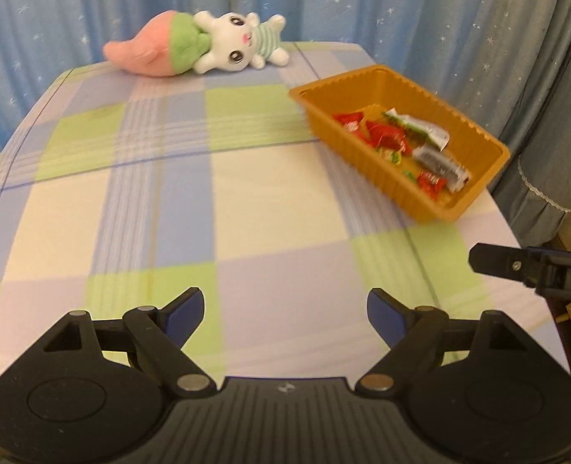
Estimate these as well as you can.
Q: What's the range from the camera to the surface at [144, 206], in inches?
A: 14.1 inches or so.
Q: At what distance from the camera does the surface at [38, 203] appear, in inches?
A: The camera is 13.7 inches from the surface at [38, 203].
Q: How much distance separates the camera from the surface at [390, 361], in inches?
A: Its depth is about 2.7 inches.
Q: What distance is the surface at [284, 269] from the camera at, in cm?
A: Maybe 32.0 centimetres.
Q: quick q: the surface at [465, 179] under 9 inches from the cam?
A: no
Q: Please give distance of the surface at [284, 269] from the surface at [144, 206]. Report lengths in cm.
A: Roughly 18.8 centimetres.
